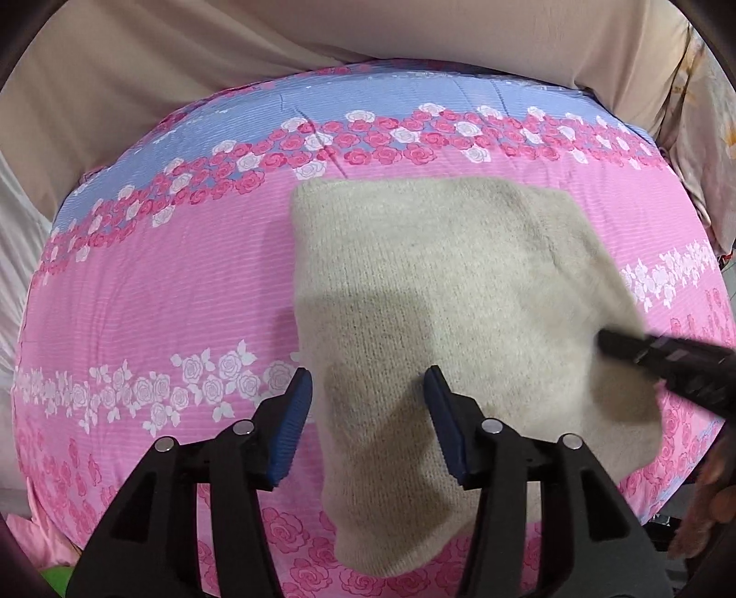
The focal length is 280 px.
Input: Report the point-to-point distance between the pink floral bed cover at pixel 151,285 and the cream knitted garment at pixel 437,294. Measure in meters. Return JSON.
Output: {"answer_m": 0.276}
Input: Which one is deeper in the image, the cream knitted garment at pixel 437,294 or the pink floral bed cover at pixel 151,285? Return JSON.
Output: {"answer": "pink floral bed cover"}
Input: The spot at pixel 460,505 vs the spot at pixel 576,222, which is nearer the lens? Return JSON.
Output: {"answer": "spot at pixel 460,505"}
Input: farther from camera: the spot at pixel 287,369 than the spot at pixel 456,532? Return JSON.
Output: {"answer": true}
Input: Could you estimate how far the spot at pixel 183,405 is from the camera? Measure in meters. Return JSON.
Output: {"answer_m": 0.187}
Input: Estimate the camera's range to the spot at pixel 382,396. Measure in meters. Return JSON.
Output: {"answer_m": 0.122}
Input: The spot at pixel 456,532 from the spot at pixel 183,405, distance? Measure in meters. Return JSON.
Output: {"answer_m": 0.216}
